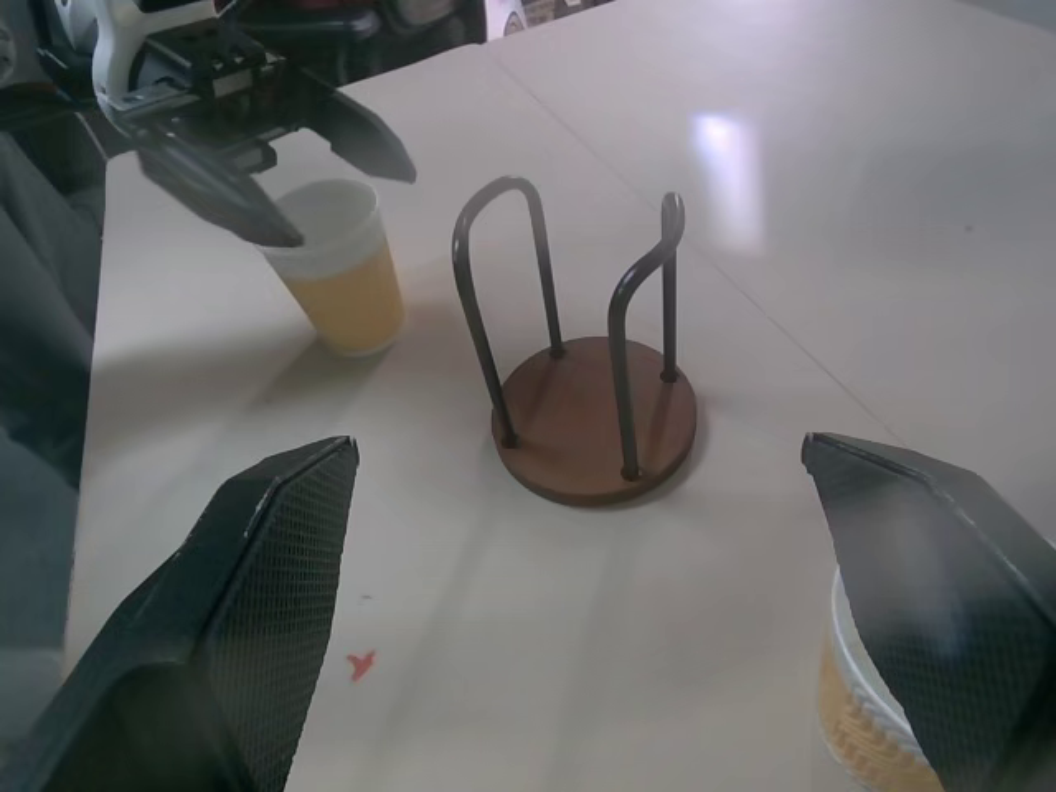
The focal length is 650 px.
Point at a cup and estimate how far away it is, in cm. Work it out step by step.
Location: (339, 273)
Edges: (284, 282), (390, 257)
Size in the image = sqrt((390 - 284)^2 + (282 - 257)^2) = 109 px
Actual size: about 6.1 cm
Depth = focal length * actual size / size in the image = 650 * 6.1 / 109 = 36.4 cm
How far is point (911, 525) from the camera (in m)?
0.076
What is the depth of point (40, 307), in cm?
89.1
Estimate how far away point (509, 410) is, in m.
0.340
